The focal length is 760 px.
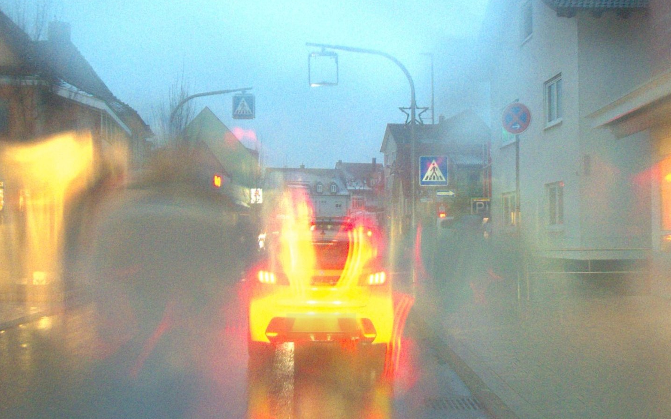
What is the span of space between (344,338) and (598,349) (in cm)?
298

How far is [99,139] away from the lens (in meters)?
32.2

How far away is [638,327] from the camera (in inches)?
399

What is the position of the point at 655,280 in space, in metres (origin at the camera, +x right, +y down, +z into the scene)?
(6.11, 1.30, 14.46)

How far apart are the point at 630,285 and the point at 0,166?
2533 centimetres

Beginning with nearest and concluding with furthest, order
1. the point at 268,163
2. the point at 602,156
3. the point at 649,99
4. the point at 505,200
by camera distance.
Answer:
the point at 649,99
the point at 602,156
the point at 505,200
the point at 268,163

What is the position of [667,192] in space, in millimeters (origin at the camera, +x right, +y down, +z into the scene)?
(6257, -311, 14295)

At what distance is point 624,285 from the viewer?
1750cm

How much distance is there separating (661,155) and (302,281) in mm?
9188

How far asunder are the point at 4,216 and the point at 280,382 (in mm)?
26950

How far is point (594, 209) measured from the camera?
1889cm

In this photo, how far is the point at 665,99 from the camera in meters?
12.2

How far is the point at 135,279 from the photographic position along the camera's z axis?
70.4ft

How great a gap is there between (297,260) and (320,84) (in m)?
12.1

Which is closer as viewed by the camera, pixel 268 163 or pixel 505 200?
pixel 505 200

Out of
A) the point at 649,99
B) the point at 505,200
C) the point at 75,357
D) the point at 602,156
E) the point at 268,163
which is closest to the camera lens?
the point at 75,357

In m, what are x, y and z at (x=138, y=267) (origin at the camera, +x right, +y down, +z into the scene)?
(-6.79, 1.91, 26.08)

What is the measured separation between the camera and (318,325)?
8092mm

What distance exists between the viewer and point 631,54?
1906 centimetres

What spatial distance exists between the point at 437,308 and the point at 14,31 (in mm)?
10531

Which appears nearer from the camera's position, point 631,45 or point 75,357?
point 75,357

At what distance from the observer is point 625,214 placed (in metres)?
18.9

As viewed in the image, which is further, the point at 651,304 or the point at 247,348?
the point at 651,304
